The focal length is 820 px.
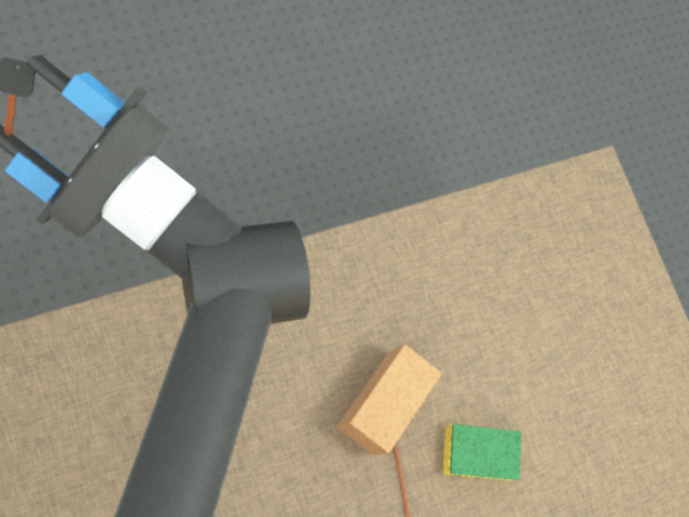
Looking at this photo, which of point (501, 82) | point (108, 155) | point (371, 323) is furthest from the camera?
point (501, 82)

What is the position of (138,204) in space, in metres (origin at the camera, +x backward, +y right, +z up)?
(-0.618, -0.153, 0.040)

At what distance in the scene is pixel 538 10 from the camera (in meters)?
1.989

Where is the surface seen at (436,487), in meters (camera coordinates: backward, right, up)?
(-0.948, 0.107, -0.265)

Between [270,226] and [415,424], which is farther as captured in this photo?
[415,424]

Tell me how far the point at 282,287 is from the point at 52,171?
19.8 centimetres

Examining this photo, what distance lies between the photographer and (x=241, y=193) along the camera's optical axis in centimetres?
167.9

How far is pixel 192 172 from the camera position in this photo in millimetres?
1664

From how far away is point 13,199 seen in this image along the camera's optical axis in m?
1.564

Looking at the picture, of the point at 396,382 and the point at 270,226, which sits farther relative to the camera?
the point at 396,382

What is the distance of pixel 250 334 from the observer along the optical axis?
2.008ft

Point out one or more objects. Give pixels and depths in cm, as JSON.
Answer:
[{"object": "sponge", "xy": [482, 452], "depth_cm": 94.4}, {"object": "box", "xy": [389, 401], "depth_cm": 89.7}, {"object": "key", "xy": [14, 86], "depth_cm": 62.6}]

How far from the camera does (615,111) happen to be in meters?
1.970

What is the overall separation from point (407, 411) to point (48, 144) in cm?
102.7

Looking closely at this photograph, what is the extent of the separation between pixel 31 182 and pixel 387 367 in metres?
0.437

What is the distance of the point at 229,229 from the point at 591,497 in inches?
24.15

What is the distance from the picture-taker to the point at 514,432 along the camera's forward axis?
96.0cm

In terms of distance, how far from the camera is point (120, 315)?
35.83 inches
